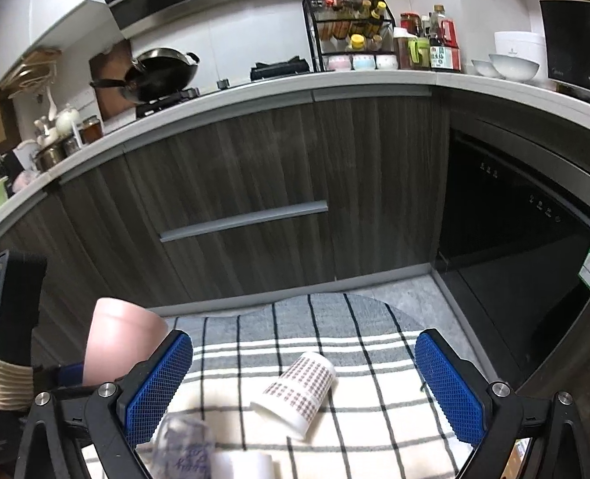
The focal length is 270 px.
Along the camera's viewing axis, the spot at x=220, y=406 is 30.2 centimetres out.
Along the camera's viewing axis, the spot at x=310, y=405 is 24.6 centimetres out.
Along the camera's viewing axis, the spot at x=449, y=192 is 76.0 centimetres out.
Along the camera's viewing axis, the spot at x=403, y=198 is 83.8 centimetres out.
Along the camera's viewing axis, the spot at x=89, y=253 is 87.9 centimetres out.
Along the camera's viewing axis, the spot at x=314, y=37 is 91.9 centimetres out.
